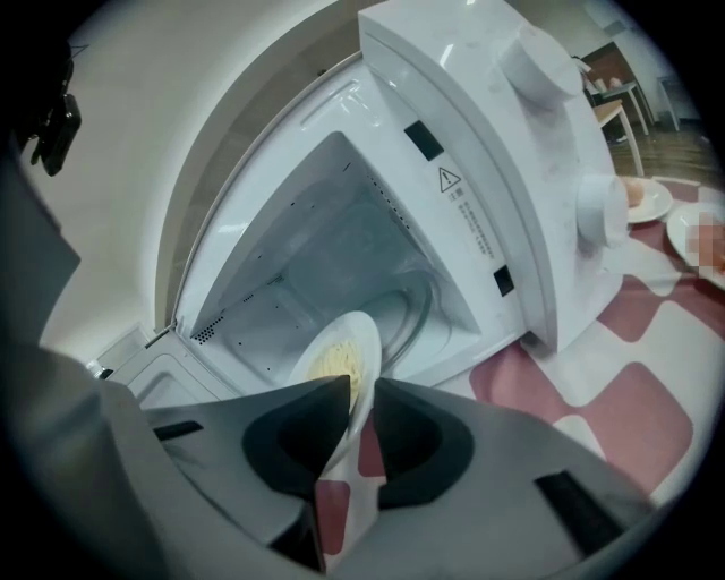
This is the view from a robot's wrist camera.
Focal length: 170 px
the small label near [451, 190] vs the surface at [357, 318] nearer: small label near [451, 190]
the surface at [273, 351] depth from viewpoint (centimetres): 28.1
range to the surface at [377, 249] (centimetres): 34.9
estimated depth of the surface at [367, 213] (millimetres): 317
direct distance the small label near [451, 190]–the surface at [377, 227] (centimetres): 25.9
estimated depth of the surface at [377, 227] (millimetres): 329
